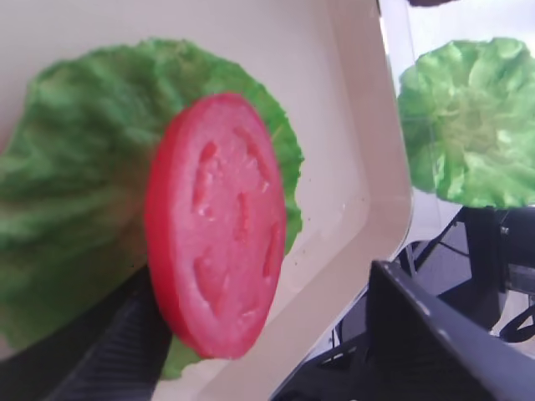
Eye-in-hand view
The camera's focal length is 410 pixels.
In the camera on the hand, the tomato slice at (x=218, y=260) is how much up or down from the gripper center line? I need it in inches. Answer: 0.6 in up.
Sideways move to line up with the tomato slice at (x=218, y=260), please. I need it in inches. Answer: 0.5 in to the left.
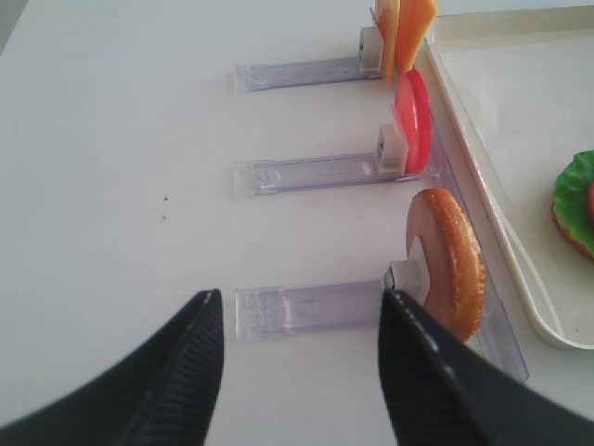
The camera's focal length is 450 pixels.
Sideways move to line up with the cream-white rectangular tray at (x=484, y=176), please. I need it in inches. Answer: 6.3 in to the right.
